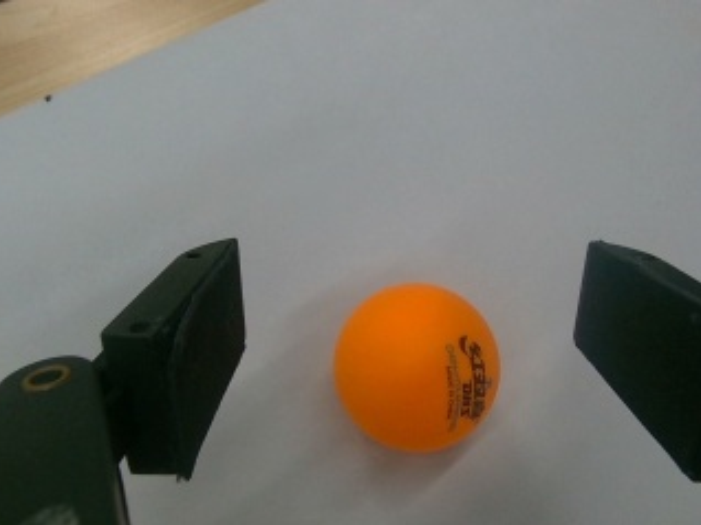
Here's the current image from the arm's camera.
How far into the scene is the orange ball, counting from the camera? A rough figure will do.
0.10 m
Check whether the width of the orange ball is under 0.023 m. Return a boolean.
false
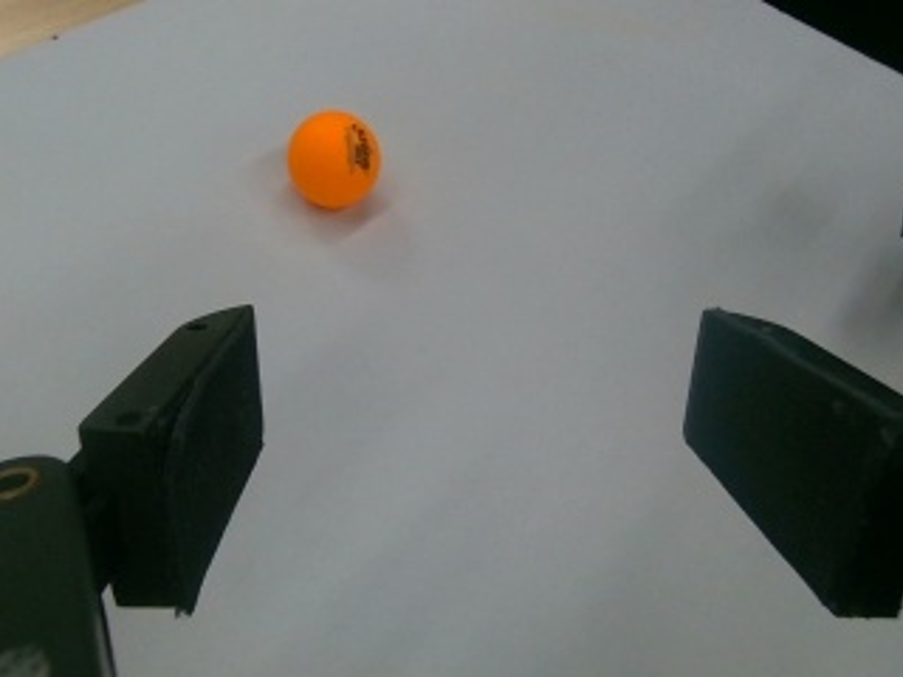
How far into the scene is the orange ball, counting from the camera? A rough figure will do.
0.25 m
